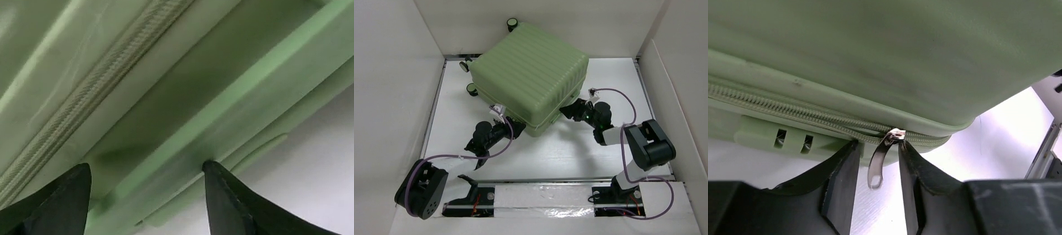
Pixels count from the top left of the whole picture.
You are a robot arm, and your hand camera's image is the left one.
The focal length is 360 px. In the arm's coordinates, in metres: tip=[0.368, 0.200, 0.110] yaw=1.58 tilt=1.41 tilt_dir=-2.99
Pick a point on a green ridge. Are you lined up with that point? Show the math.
Green ridge: at (285, 101)
Spot straight below the gripper: (148, 173)
Gap right in the image ≈ 0.056 m
Gap up in the image ≈ 0.021 m
Image right, in the arm's axes = (cos(yaw), sin(yaw)) = (cos(1.58), sin(1.58)) = (-0.009, 1.000)
Image up, in the arm's axes = (-sin(yaw), cos(yaw)) = (-1.000, -0.009)
Move = gap right × image right + gap up × image up = 0.056 × (-0.009, 1.000) + 0.021 × (-1.000, -0.009) = (-0.022, 0.056) m
Target = tip + move = (0.368, 0.200) + (-0.022, 0.056) = (0.346, 0.256) m
Length of the move = √((-0.022)² + 0.056²) = 0.060 m
Lined up (within 0.02 m)? 0.060 ≥ 0.02, so no
